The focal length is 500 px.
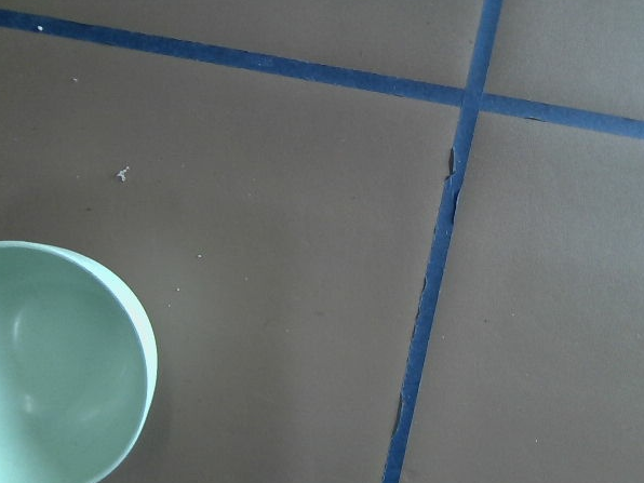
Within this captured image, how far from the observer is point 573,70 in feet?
0.89

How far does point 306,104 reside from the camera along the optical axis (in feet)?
0.92

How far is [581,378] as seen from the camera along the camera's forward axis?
29.2 cm

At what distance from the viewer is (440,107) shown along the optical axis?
0.28 metres

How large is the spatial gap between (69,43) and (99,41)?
0.02m

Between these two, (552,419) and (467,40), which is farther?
(552,419)

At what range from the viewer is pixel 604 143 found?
0.28 m

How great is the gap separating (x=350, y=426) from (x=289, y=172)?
0.509 ft

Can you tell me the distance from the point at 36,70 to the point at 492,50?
0.26m

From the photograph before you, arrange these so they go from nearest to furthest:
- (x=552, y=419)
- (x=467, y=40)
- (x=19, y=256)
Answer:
1. (x=19, y=256)
2. (x=467, y=40)
3. (x=552, y=419)

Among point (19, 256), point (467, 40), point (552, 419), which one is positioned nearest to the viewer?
point (19, 256)

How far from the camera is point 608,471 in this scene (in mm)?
298

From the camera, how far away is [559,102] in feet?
0.90

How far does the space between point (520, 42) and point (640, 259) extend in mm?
139

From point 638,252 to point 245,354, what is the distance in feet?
0.76

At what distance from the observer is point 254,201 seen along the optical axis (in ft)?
0.94

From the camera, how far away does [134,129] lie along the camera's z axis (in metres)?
0.28

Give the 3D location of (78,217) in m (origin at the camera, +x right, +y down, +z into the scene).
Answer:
(-0.143, -0.014, 0.292)

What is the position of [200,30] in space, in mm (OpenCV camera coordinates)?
(-68, -118, 277)

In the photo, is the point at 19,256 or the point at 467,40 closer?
the point at 19,256

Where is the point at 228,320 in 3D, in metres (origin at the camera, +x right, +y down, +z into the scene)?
(-0.055, 0.047, 0.296)

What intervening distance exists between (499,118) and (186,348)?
0.22m

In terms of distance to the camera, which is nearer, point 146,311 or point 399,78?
point 399,78
